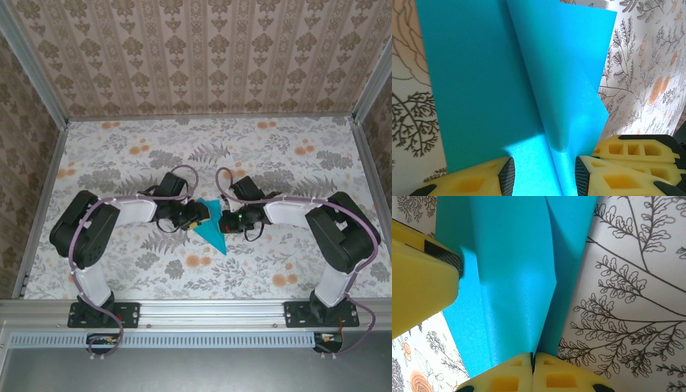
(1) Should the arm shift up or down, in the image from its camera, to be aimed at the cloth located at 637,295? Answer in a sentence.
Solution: Move the hand up.
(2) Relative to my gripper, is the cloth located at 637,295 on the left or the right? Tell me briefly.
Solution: Right.
